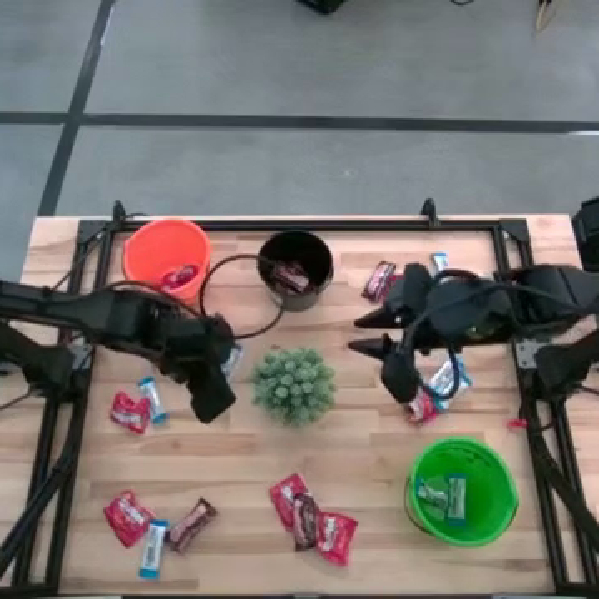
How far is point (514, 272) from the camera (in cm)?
58.9
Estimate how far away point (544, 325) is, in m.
0.556
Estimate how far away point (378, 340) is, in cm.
66.8
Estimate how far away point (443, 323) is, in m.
0.616
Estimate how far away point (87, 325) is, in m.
0.641
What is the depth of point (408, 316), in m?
0.589
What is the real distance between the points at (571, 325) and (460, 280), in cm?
13.3
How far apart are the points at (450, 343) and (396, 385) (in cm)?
8.4
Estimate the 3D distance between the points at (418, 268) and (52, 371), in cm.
61.8
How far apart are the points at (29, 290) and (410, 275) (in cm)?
46.3
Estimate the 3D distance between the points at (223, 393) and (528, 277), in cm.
42.5
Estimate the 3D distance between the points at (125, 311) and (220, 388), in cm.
18.5
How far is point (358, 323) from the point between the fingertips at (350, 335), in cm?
2.0
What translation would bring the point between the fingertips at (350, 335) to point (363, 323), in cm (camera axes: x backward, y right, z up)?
-0.1, 1.8, 1.6
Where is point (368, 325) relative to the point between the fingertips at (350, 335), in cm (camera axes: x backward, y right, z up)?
-0.2, 2.5, 1.3
